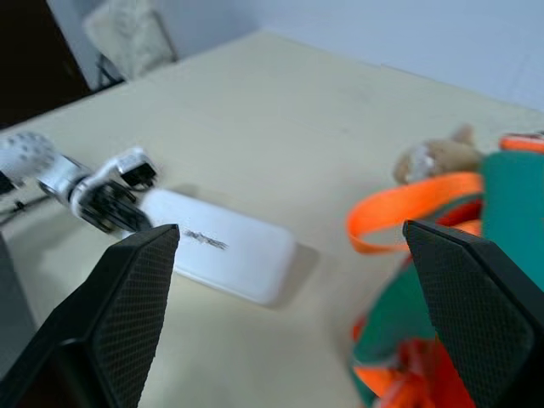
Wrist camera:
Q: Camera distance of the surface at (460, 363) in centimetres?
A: 7.6
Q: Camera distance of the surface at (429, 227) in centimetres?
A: 9.2
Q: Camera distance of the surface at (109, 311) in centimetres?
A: 6.0
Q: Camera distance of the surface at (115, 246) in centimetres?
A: 7.8
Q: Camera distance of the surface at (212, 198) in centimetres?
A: 44.7
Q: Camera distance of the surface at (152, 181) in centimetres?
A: 46.0
